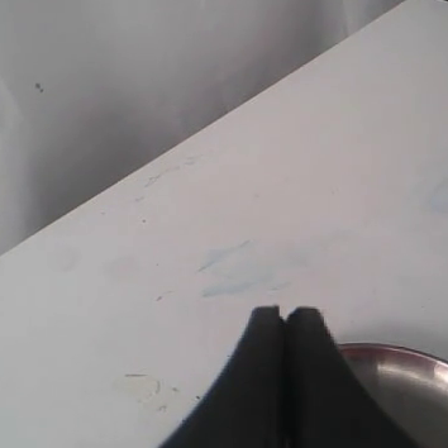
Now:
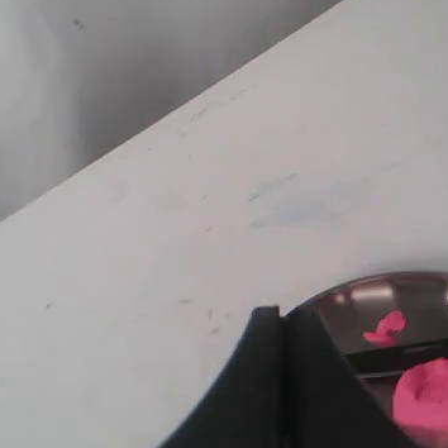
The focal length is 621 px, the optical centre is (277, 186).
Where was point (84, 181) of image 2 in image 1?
[36, 245]
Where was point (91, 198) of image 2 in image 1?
[43, 263]
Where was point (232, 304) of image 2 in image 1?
[179, 375]
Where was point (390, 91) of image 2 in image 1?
[340, 160]
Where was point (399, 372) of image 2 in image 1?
hidden
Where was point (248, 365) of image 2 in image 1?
on the gripper
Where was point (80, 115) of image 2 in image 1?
[36, 178]
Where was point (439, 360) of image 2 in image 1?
hidden
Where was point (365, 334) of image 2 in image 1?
hidden
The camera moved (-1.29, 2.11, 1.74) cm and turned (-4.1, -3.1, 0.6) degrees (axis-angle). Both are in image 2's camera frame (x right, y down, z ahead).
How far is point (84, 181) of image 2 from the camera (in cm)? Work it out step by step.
In image 1: (36, 245)
Lens distortion: small
With the camera's turn undone = (36, 245) rotated by (4.1, 3.1, -0.6) degrees = (75, 202)
Parallax in y = 202 − 181 = 21 px
Pixels from centre = 202 − 186 = 16 px
Depth = (focal length × move down − pixels from centre × move ahead) / parallax = (621 × 2.11 − 16 × 1.74) / 21 = (1310.31 − 27.84) / 21 = 1282.47 / 21 = 61.1 cm
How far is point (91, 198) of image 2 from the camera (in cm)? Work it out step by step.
In image 1: (43, 263)
Lens distortion: small
With the camera's turn undone = (43, 263) rotated by (4.1, 3.1, -0.6) degrees = (83, 219)
Parallax in y = 219 − 198 = 21 px
Pixels from centre = 219 − 186 = 33 px
Depth = (focal length × move down − pixels from centre × move ahead) / parallax = (621 × 2.11 − 33 × 1.74) / 21 = (1310.31 − 57.42) / 21 = 1252.89 / 21 = 59.7 cm
